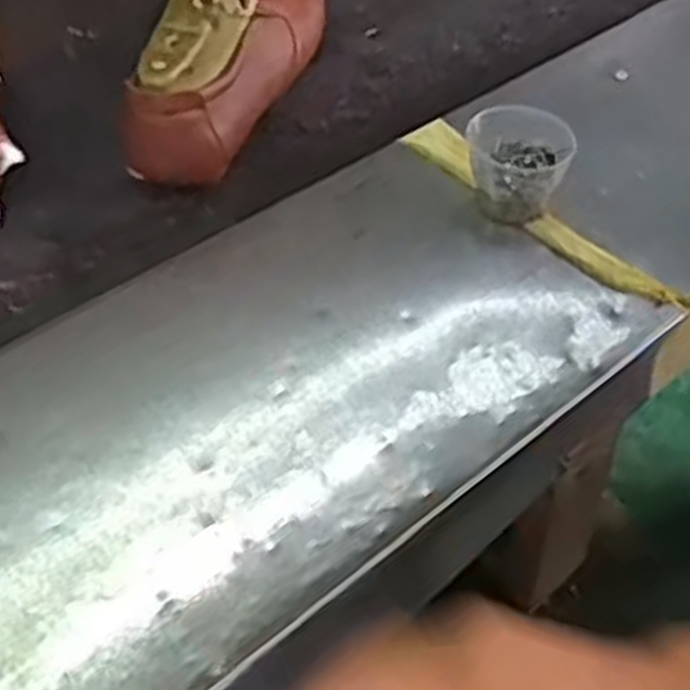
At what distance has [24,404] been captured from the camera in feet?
1.743

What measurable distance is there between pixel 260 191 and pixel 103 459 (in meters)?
0.250

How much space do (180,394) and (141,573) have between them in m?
0.096

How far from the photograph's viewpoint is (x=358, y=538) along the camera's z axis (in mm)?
483

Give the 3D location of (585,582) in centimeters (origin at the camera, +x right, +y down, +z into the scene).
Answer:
(32.1, 31.6, 138.2)

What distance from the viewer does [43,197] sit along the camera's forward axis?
0.697m

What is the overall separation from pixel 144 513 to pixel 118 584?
35mm

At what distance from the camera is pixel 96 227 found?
682 mm

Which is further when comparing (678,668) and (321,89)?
(321,89)

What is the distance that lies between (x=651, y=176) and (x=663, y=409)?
79.8 cm

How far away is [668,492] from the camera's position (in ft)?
4.470

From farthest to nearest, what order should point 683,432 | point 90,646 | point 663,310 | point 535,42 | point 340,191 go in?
point 683,432 > point 535,42 > point 340,191 > point 663,310 > point 90,646

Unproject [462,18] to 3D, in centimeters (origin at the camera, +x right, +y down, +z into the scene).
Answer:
(9.9, -27.7, 85.3)

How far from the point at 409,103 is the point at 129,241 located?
0.781 ft

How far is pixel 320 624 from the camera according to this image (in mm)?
460

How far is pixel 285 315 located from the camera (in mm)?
571

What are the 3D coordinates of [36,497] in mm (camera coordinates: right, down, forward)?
(-140, 68, 500)

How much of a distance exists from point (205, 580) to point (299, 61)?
426 mm

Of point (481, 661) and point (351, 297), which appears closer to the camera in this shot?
point (481, 661)

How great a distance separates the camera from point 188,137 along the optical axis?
2.204 ft

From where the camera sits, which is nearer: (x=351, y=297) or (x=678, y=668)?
(x=678, y=668)

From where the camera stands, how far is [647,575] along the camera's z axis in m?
1.358

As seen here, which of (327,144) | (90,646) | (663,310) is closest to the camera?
(90,646)
